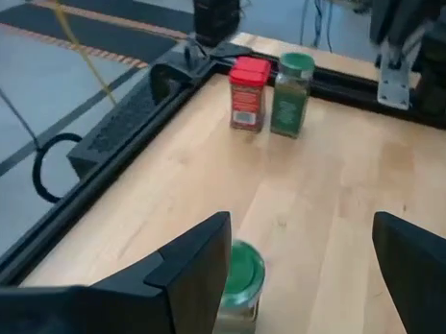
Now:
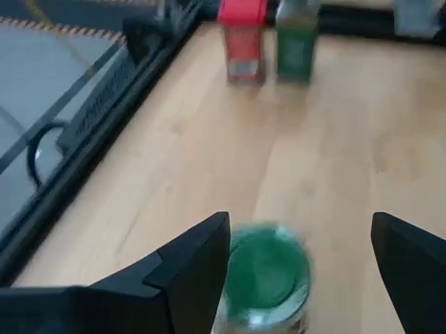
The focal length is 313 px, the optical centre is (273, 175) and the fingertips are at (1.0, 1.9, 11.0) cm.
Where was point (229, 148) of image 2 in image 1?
[223, 182]
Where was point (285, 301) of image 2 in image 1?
[244, 290]
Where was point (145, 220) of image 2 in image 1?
[145, 233]
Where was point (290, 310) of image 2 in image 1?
[245, 298]
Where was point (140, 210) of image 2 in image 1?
[142, 225]
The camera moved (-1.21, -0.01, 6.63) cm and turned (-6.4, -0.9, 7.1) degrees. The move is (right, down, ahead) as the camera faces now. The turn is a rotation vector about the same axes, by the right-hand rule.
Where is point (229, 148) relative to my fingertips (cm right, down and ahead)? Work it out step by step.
Same point in image 1: (223, 182)
Lens distortion: small
Corrected for the turn = (223, 182) rotated by (6.4, 0.9, -7.1) degrees = (227, 153)
Parallax in y = 153 - 148 = 5 px, too small to triangulate
Depth by eye: about 30.7 cm
Right of the camera = (x - centre x) * depth / focal length = (229 - 273) * 30.7 / 313 = -4.3 cm
Down from the camera = (y - centre y) * depth / focal length = (148 - 175) * 30.7 / 313 = -2.6 cm
Offset = (right, down, depth) - fingertips = (-4.3, -2.6, 30.7) - (1.0, 1.9, 11.0) = (-5.3, -4.5, 19.7) cm
Between the fingers? no
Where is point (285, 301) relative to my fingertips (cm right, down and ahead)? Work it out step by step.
Same point in image 1: (244, 290)
Lens distortion: small
Corrected for the turn = (244, 290) rotated by (6.4, 0.9, -7.1) degrees = (262, 254)
Parallax in y = 254 - 301 = -47 px
Pixels from centre = 254 - 175 = 79 px
Depth = (focal length * move down - pixels from centre * move ahead) / parallax = (313 * (-0.01) - 79 * 6.63) / (-47) = (-3.13 - 523.77) / (-47) = -526.9 / (-47) = 11.2 cm
Right of the camera = (x - centre x) * depth / focal length = (285 - 273) * 11.2 / 313 = 0.4 cm
Down from the camera = (y - centre y) * depth / focal length = (301 - 175) * 11.2 / 313 = 4.5 cm
Offset = (right, down, depth) - fingertips = (0.4, 4.5, 11.2) - (1.0, 1.9, 11.0) = (-0.6, 2.6, 0.2) cm
Between the fingers? no
